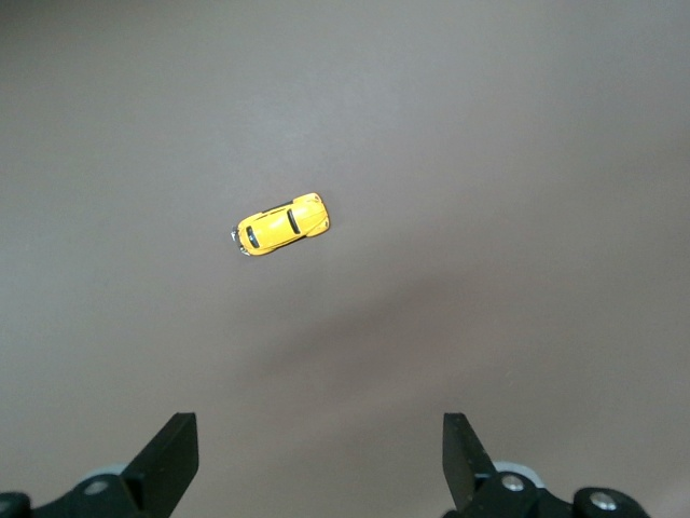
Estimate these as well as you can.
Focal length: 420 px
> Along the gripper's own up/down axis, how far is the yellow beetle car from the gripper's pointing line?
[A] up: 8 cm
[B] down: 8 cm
A
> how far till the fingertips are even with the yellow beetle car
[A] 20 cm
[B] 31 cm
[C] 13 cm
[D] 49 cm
B
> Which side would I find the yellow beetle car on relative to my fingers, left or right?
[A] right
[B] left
B
